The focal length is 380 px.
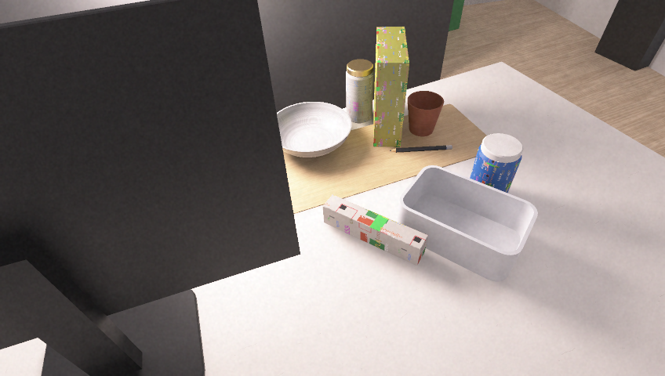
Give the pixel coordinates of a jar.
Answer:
(497,161)

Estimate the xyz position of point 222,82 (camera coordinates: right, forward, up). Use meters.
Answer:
(-0.095, 0.330, 0.091)

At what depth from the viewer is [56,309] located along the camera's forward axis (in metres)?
0.40

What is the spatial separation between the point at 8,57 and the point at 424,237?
21.89 inches

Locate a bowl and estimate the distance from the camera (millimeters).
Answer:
(313, 128), 929 millimeters

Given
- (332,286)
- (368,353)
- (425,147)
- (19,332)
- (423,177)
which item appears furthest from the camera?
(425,147)

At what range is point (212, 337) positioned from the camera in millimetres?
580

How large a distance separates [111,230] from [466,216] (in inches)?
22.88

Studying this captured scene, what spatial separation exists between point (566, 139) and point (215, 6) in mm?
855

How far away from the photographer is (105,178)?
1.157ft

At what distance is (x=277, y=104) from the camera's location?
4.021 feet

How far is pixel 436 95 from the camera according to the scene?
2.884 feet

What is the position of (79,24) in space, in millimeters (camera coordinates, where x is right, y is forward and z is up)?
(-176, 266, 114)

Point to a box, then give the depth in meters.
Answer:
[390,85], 0.765 meters

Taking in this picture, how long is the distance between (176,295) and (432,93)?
2.214 ft

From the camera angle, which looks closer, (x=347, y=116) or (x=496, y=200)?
(x=496, y=200)

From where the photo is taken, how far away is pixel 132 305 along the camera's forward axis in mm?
484

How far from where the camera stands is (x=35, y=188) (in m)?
0.34

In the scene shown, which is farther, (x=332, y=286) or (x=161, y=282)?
(x=332, y=286)

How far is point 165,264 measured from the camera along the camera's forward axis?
17.91 inches
